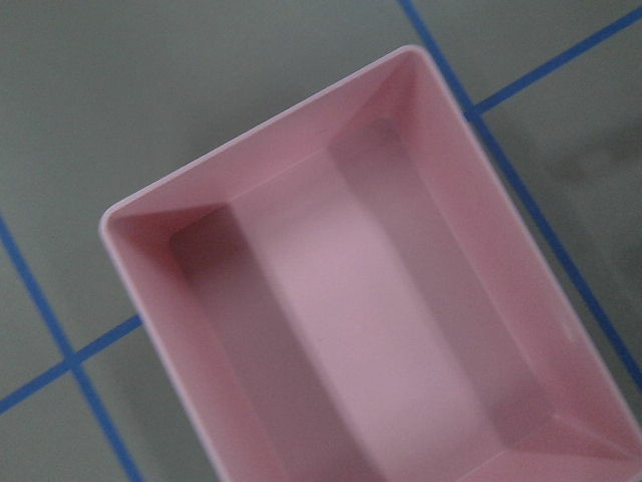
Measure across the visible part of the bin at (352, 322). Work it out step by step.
Physical size ≈ 26.1 cm
Edges: (200, 438), (539, 253)
Size in the image = √((539 − 200)² + (438 − 253)²) = 386 px
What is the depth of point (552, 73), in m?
0.43
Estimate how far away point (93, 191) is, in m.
0.41
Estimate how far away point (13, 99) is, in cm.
41.5
